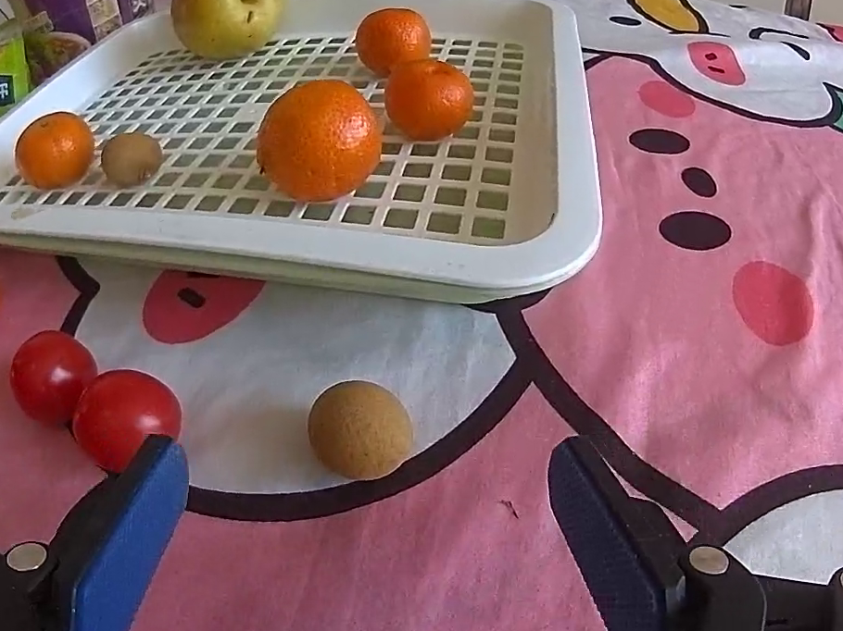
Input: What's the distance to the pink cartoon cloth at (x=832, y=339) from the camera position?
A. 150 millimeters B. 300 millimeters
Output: A
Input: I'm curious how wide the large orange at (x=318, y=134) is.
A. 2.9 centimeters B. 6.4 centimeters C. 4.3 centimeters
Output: C
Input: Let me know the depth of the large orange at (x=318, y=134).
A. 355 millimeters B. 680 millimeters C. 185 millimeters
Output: C
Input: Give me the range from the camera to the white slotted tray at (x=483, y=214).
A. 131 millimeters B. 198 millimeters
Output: B
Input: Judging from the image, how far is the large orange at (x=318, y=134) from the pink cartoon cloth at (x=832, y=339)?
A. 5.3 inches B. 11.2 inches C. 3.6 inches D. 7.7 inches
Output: D
